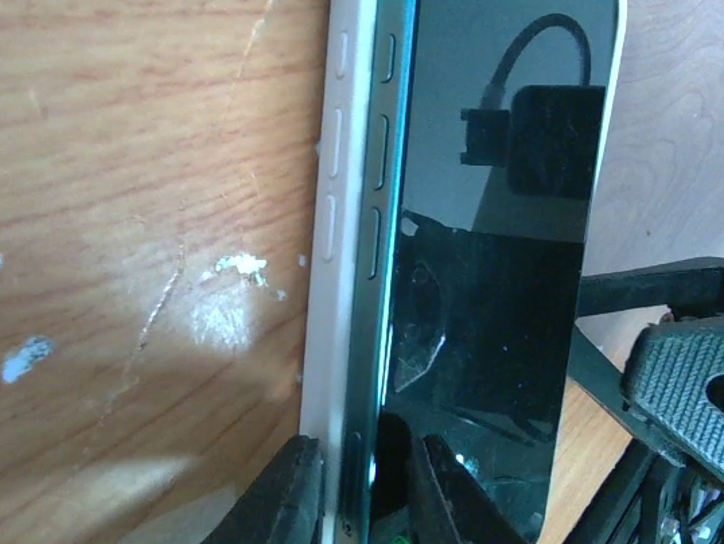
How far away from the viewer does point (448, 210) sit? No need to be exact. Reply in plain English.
9 centimeters, roughly.
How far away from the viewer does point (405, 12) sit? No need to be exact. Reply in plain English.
8 centimeters, roughly.
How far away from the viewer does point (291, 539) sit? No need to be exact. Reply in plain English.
7 centimeters, roughly.
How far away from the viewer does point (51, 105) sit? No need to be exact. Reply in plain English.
6 centimeters, roughly.
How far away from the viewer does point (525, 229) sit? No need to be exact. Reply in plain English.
10 centimeters, roughly.
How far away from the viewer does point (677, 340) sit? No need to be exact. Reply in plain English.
10 centimeters, roughly.
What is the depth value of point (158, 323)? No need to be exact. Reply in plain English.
It's 8 centimeters away.
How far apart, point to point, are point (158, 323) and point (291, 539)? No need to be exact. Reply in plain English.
About 4 centimeters.
